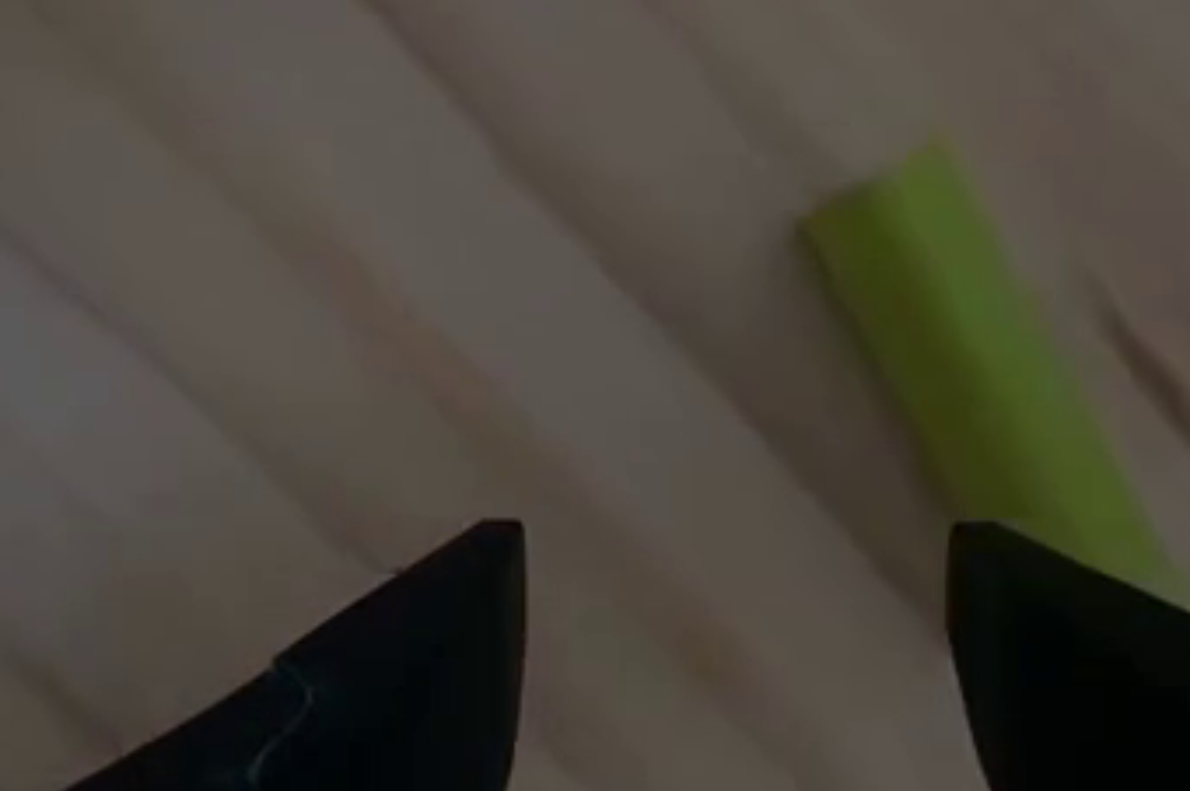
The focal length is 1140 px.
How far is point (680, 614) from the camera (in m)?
0.158
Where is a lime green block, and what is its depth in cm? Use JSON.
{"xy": [943, 309], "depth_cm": 14.9}
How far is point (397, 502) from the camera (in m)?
0.152
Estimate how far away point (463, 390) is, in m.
0.154
